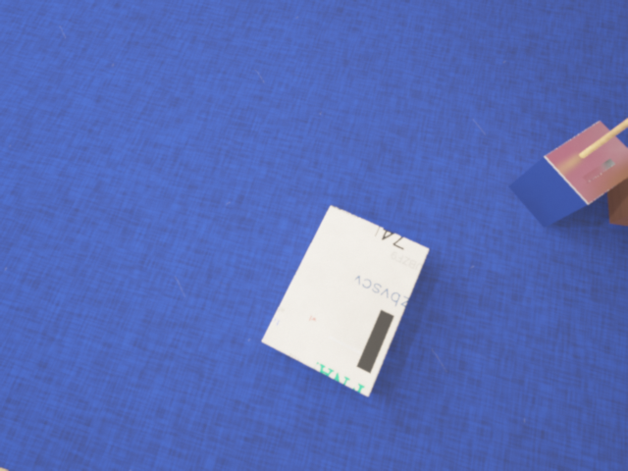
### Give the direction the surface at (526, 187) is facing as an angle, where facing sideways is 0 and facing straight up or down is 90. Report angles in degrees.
0

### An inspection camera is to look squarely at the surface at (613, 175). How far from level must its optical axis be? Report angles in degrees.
90

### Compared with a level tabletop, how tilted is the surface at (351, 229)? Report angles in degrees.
0

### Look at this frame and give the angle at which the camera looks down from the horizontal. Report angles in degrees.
73

